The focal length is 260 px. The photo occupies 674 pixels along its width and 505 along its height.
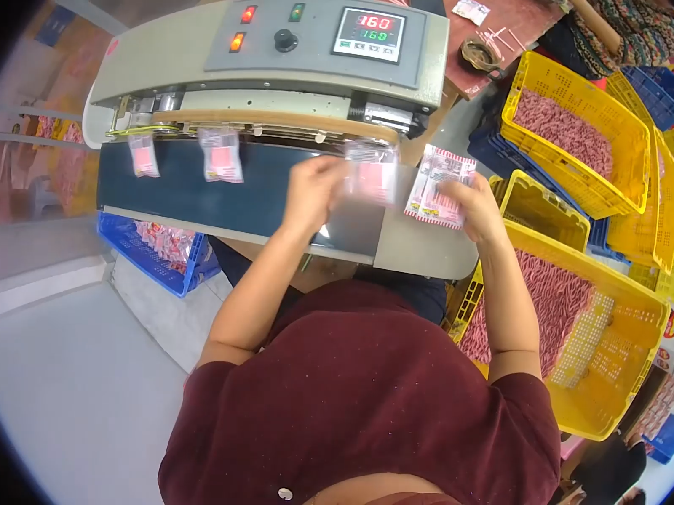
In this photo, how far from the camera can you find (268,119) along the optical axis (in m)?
0.260

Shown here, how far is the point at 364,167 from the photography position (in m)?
0.319

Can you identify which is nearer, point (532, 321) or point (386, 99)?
point (386, 99)

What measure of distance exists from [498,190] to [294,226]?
593 millimetres

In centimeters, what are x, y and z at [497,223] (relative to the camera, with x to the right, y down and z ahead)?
(19.6, -3.5, 27.1)

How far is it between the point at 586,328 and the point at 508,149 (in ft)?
2.263

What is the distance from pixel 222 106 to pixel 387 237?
0.952 ft

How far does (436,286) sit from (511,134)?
22.00 inches

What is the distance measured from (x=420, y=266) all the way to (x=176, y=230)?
975 mm

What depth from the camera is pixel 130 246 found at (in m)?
0.842

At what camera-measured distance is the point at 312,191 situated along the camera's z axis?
29.8 cm

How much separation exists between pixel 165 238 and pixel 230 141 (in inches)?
31.70

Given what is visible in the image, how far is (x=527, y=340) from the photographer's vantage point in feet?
0.907

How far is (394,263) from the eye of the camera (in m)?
0.380

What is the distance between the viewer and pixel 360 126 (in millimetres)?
258

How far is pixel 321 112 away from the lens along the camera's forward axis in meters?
0.255

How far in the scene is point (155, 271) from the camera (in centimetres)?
81.9

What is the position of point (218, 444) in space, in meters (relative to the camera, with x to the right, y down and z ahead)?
(-0.098, 0.152, 0.147)

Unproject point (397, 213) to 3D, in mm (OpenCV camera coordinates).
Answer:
(86, -56, 358)
